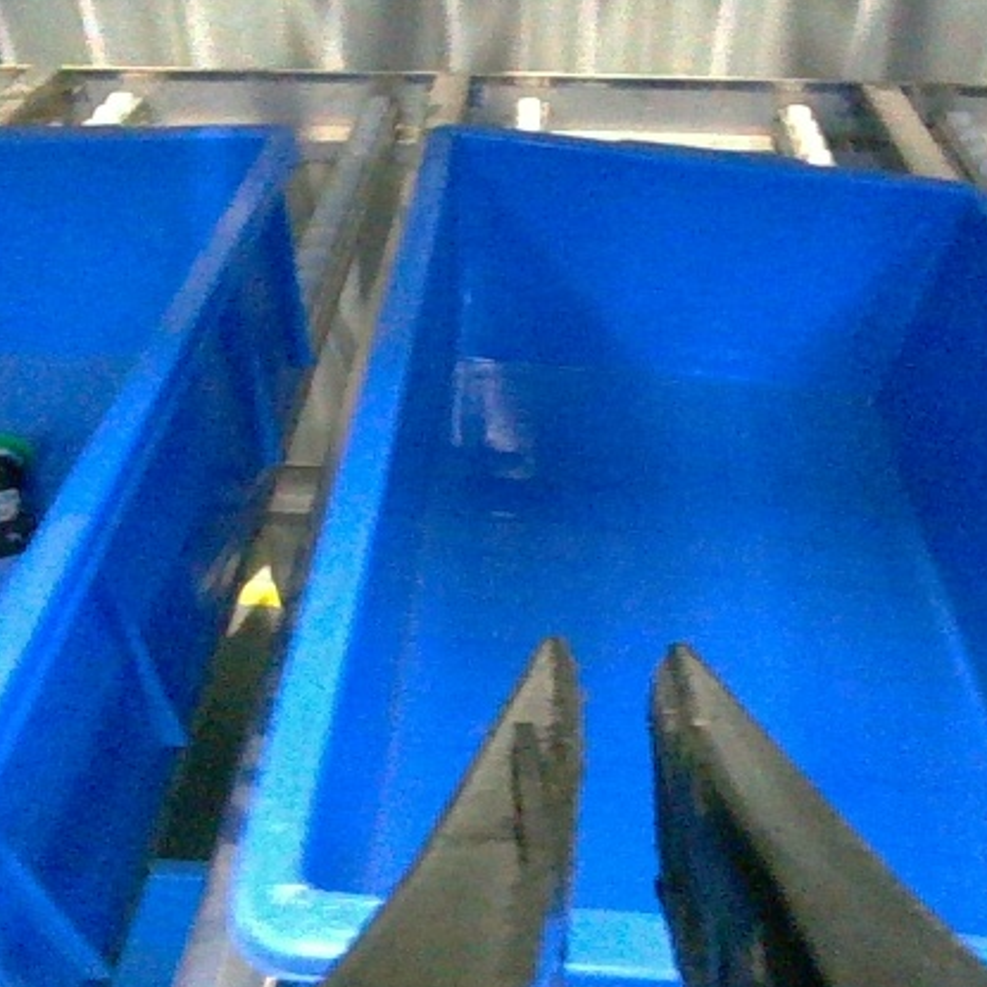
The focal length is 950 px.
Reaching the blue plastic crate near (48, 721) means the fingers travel 17cm to the left, 17cm down and 15cm forward.
